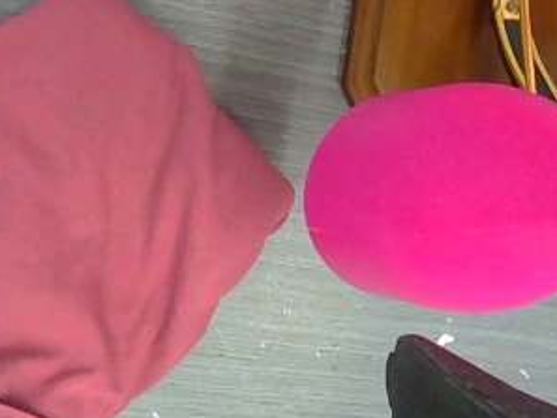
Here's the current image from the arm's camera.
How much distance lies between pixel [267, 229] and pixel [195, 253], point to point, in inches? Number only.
1.6
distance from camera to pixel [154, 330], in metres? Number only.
0.377
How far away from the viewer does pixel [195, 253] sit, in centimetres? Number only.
36.5
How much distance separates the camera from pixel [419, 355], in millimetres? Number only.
135
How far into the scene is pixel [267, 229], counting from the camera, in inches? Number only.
14.9
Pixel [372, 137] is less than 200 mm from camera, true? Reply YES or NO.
NO.
